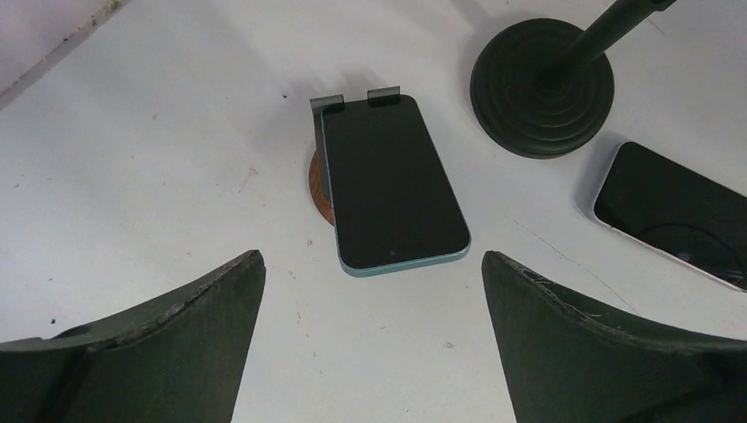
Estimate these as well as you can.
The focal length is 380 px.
### Compared with 6 inches, is the phone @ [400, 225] narrower?
a: Yes b: No
a

### Look at the phone: is the black clamp stand @ [543, 81] to its left or its right in the photo?
a: right b: left
a

### Is the black clamp stand @ [543, 81] down or up from the phone, going by the image?
a: down b: up
b

